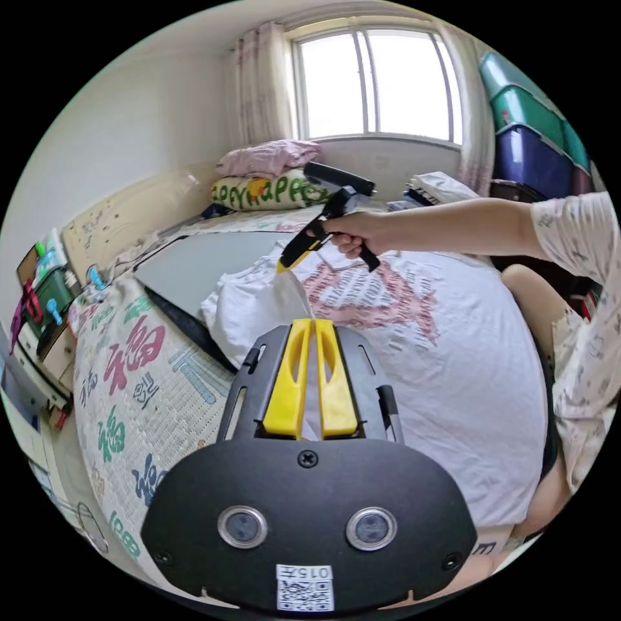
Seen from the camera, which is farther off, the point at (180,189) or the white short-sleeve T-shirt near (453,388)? point at (180,189)
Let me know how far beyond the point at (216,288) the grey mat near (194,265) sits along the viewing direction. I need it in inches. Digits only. 7.4
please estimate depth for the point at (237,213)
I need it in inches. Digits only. 67.7
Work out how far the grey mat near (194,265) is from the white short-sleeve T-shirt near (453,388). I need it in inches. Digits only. 38.9
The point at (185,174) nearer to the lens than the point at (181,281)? no
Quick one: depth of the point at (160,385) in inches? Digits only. 12.1
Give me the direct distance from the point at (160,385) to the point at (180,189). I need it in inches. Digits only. 95.6
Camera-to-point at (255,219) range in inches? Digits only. 51.7
